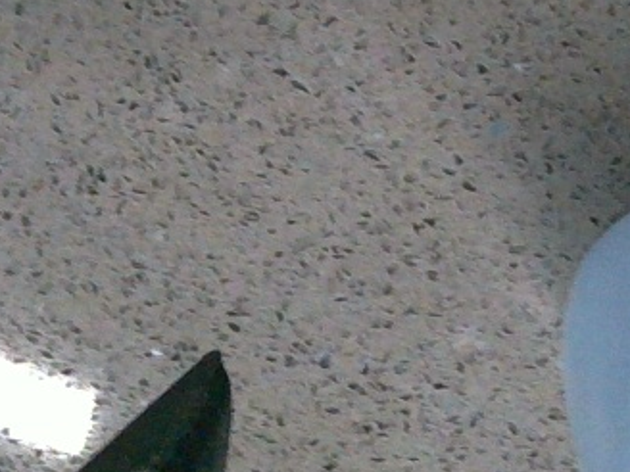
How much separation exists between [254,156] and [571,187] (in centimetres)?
6.9

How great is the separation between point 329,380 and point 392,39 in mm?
77

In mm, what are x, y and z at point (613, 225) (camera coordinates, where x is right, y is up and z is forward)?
(63, 2, 156)

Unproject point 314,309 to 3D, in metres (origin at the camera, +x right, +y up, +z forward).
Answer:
(0.000, -0.016, 0.172)

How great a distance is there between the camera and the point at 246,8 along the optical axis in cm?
16.6

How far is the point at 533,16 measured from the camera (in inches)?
6.23

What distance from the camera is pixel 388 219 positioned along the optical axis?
168 millimetres

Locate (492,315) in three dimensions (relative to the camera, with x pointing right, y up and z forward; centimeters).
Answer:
(3.9, -1.8, 16.7)

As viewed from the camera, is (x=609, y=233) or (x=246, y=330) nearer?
(x=609, y=233)

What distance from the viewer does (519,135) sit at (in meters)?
0.16

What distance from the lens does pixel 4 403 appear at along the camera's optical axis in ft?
0.61

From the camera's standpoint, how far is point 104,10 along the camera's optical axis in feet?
0.56

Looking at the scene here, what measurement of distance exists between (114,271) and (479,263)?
8.1 cm

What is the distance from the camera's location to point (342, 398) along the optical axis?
0.571ft

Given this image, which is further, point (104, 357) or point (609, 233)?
point (104, 357)

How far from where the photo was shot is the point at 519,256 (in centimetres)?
16.5

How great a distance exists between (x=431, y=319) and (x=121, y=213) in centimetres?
7.2

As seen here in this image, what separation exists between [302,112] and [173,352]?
0.06 m

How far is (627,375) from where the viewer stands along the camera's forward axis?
0.299 ft

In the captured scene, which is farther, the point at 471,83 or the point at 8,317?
the point at 8,317
